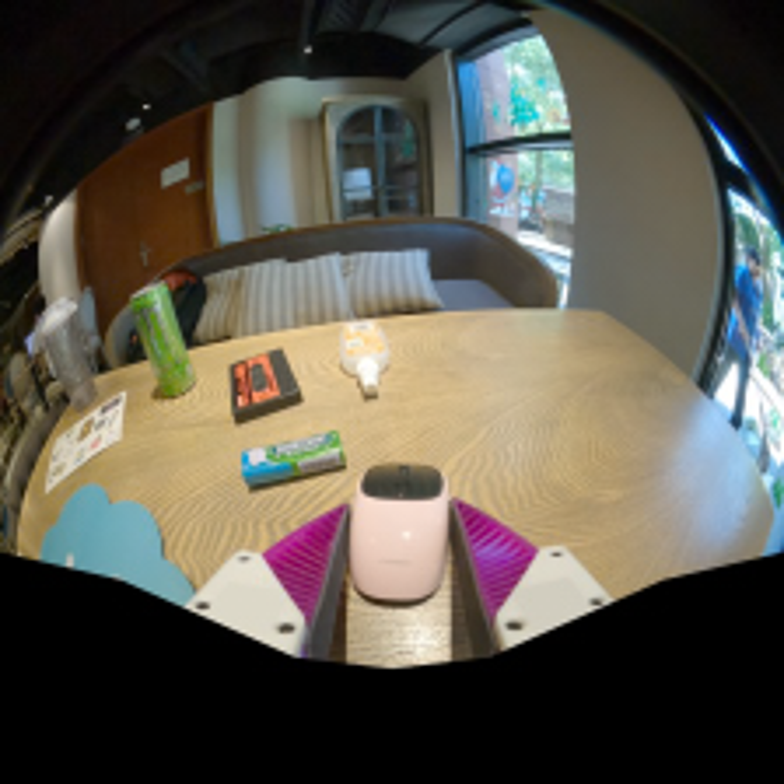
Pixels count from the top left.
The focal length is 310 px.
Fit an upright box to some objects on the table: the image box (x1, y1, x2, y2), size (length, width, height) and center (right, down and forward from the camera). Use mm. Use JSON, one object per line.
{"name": "green blue tube package", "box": [242, 430, 346, 486], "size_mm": [83, 25, 22], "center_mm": [-79, 58, 232]}

